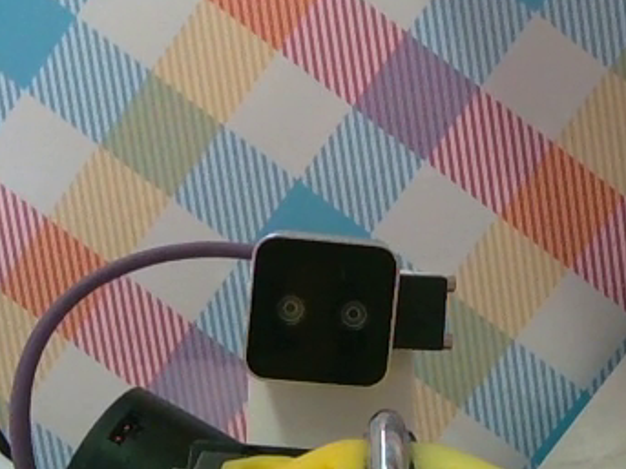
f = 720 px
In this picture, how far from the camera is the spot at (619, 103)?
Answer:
0.657 m.
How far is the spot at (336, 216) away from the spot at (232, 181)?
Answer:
0.105 m.
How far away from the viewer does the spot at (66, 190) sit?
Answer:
0.713 m.
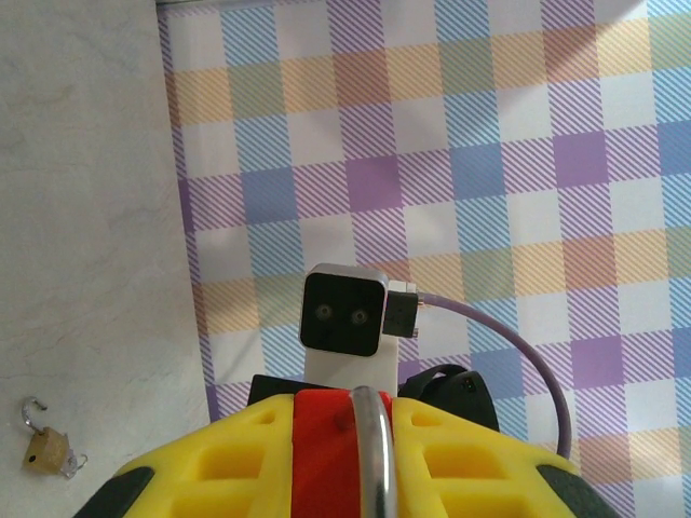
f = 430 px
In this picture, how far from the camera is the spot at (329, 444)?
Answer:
0.076 m.
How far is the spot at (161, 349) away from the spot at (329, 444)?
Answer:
0.473 m.
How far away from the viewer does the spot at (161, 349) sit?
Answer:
0.496 m.
